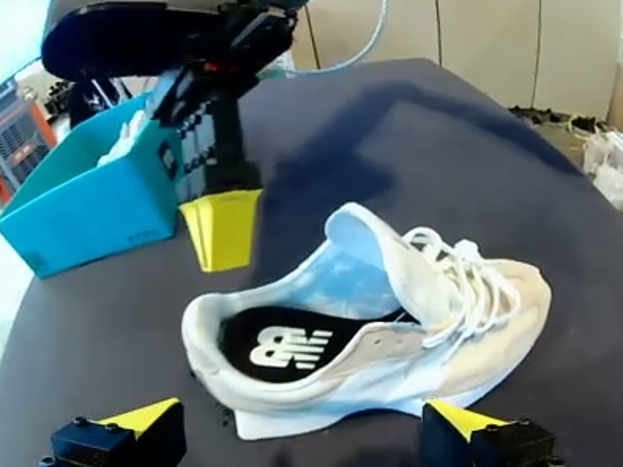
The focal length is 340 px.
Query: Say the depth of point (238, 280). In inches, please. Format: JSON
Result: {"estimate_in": 14.1}
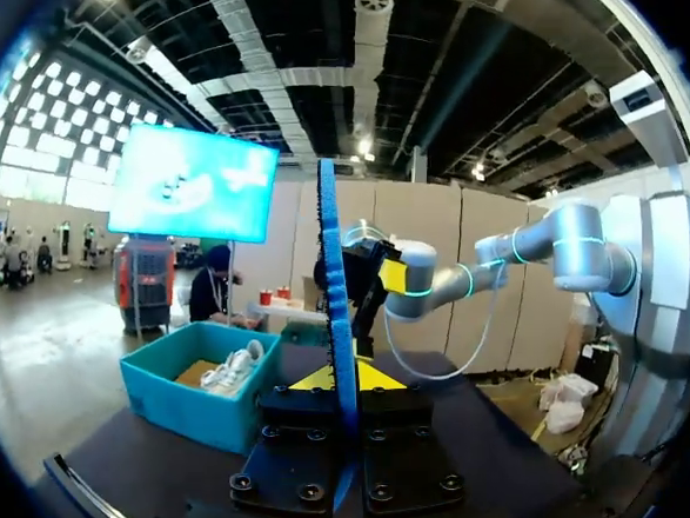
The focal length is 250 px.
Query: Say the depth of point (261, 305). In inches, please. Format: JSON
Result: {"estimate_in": 72.7}
